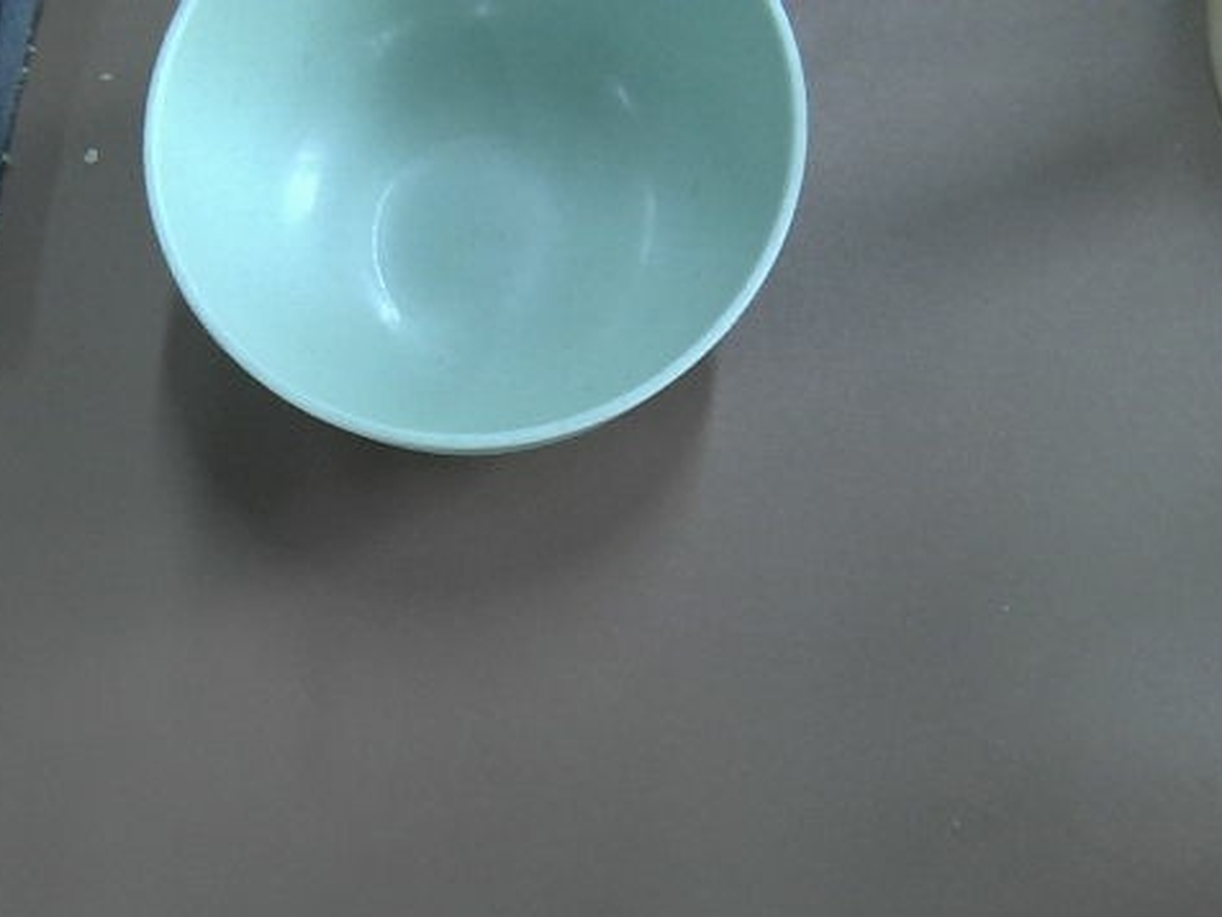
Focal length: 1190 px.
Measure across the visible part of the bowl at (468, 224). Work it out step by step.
True size ≈ 12.7 cm
Opposite edges: (155, 226), (786, 226)
Size in pixels = 786 - 155 = 631 px
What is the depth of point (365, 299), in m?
0.289
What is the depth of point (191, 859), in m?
0.286
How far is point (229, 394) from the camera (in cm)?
29.8
